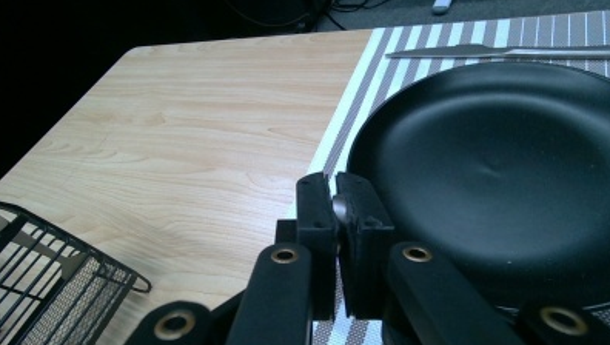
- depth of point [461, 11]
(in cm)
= 144.8
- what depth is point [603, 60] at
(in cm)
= 28.8
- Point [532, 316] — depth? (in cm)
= 5.4
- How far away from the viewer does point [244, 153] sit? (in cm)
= 36.3
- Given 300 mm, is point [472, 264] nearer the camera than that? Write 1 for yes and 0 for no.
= 1
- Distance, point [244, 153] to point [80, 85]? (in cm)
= 124.6
